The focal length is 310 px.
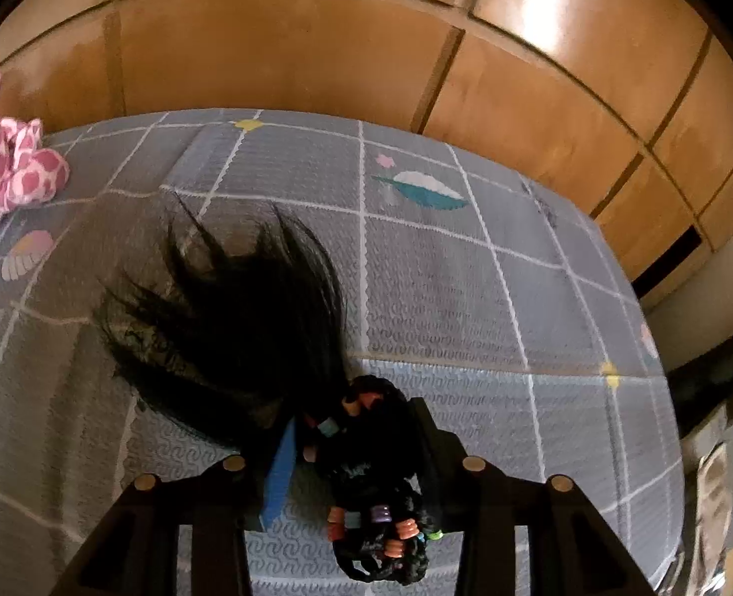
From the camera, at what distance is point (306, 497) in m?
0.101

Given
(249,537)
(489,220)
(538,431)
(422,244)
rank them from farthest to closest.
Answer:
(489,220)
(422,244)
(538,431)
(249,537)

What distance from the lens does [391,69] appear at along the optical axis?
270mm

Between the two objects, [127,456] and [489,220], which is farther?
[489,220]

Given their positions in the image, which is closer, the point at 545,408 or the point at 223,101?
the point at 545,408

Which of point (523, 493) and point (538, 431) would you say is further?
point (538, 431)

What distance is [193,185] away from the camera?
18.0cm

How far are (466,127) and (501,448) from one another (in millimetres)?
359

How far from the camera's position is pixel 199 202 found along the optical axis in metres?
0.172

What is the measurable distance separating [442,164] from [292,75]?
19.1cm

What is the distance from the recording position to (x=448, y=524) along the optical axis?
0.060m

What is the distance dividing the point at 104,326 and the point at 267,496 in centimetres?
12.3

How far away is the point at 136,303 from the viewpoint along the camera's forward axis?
0.124m

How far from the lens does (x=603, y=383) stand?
18.4 cm

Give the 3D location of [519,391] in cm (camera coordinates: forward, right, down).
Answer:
(15.8, 9.1, 5.3)

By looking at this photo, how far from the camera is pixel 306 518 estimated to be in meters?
0.096

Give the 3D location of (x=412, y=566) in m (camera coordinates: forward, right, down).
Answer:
(0.070, 0.017, 0.086)

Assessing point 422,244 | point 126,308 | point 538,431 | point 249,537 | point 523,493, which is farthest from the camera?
point 422,244

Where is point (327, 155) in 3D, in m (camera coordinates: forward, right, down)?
(0.236, -0.031, -0.119)

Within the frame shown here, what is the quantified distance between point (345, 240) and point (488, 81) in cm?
29.0

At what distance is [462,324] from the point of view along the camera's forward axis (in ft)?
0.570

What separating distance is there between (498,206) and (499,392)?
19.0cm

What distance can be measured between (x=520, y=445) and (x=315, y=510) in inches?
4.47
